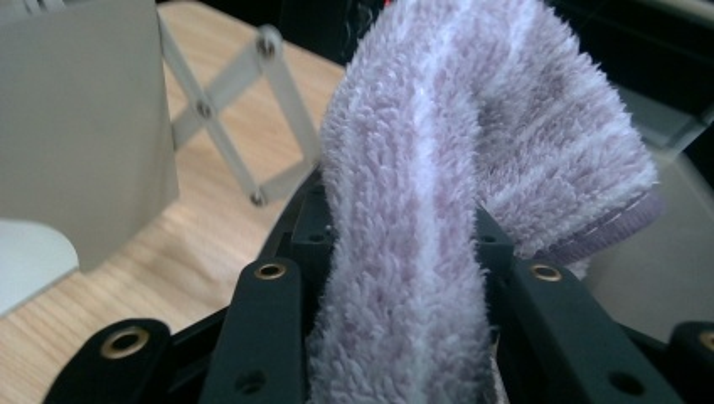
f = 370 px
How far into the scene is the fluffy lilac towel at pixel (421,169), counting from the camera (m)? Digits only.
0.078
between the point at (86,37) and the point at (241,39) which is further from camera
point at (241,39)
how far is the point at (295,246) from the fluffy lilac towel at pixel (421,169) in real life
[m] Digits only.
0.032
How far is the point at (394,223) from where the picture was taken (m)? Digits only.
0.074
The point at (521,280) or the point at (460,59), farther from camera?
point at (460,59)
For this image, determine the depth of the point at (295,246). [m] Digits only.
0.078
